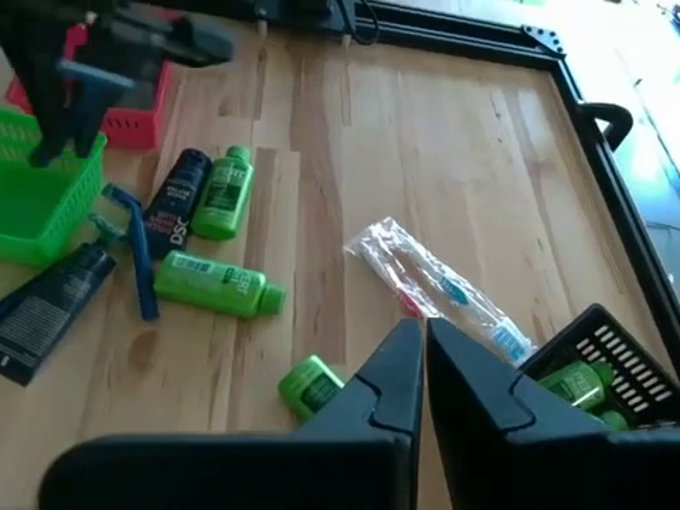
### Compute the norm of the vector from the green bottle seen at (x=201, y=282) to the dark tube seen at (x=13, y=349).
0.13 metres

### need width of the green bottle seen at (x=201, y=282)
0.04 metres

### What is the longest measurement of the green bottle seen at (x=201, y=282)?
0.10 metres

